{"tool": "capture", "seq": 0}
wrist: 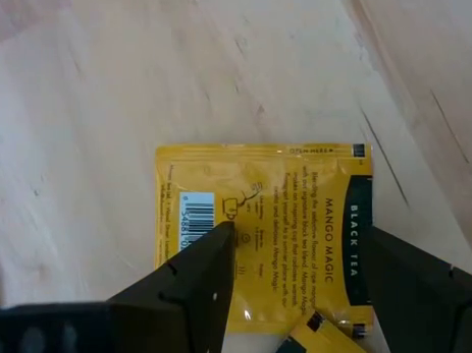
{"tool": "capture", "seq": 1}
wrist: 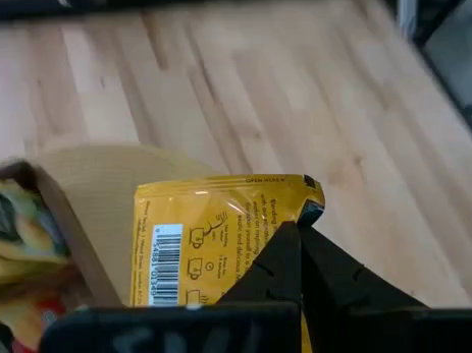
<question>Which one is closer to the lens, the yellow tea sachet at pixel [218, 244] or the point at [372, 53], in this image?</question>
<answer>the yellow tea sachet at pixel [218, 244]</answer>
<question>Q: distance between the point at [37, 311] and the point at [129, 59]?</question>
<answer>27.2 centimetres</answer>
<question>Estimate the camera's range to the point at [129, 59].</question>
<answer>39.2 centimetres</answer>
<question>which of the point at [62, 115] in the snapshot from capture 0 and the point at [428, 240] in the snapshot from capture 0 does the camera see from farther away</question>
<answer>the point at [62, 115] in the snapshot from capture 0</answer>
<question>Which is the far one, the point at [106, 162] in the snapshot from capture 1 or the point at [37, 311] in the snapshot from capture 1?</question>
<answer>the point at [106, 162] in the snapshot from capture 1</answer>
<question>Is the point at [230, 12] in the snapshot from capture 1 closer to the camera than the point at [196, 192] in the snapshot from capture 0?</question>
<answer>no</answer>
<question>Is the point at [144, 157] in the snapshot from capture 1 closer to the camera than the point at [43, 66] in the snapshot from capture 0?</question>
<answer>no</answer>
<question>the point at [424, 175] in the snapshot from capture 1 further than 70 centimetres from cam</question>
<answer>no</answer>
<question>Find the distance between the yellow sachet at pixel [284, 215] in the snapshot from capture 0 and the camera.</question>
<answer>11.0 centimetres</answer>
